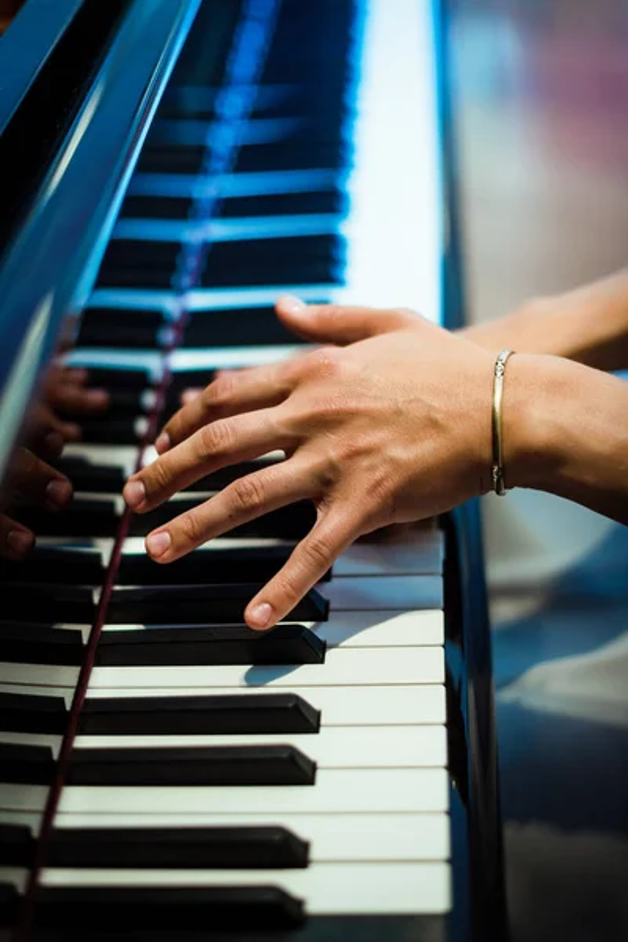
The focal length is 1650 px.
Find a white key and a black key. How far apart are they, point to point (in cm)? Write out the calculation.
White key: pixel (302, 884), depth ≈ 58.3 cm
Black key: pixel (167, 911), depth ≈ 57.9 cm
Offset in the image plane ≈ 4.8 cm
Depth offset = 58.3 - 57.9 = 0.4 cm
Total distance = √(offset in the image plane² + depth offset²) = √(4.8² + 0.4²) = 4.8 cm
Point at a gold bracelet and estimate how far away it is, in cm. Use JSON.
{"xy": [498, 423], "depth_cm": 70.2}
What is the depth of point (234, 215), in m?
0.936
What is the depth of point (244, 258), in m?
0.900
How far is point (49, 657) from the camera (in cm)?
64.7
